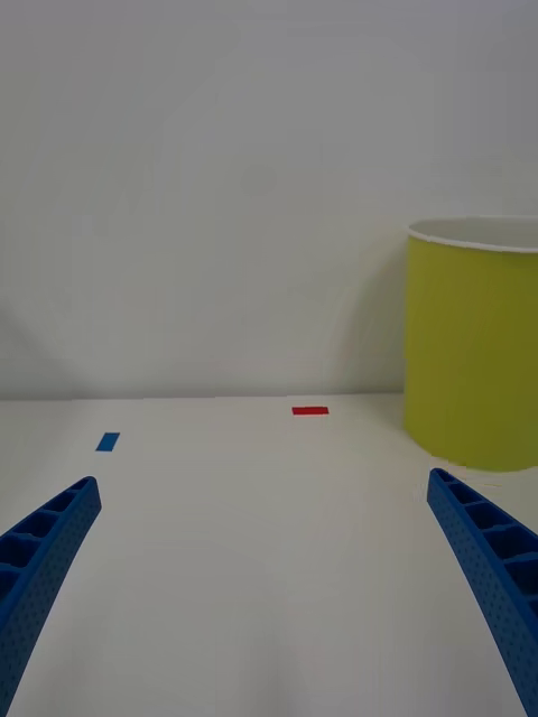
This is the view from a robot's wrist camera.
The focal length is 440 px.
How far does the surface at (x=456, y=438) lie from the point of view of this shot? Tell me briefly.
The estimated depth of the surface at (x=456, y=438) from the camera is 45.7 cm.
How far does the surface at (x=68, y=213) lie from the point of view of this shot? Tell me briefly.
The estimated depth of the surface at (x=68, y=213) from the camera is 50.5 cm.
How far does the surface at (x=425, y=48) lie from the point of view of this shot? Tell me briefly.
The estimated depth of the surface at (x=425, y=48) from the camera is 44.0 cm.
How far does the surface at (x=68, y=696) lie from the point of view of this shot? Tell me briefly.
The estimated depth of the surface at (x=68, y=696) from the camera is 26.1 cm.
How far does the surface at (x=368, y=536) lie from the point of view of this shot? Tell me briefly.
The estimated depth of the surface at (x=368, y=536) from the camera is 37.8 cm.
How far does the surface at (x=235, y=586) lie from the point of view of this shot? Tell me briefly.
The estimated depth of the surface at (x=235, y=586) from the camera is 33.2 cm.
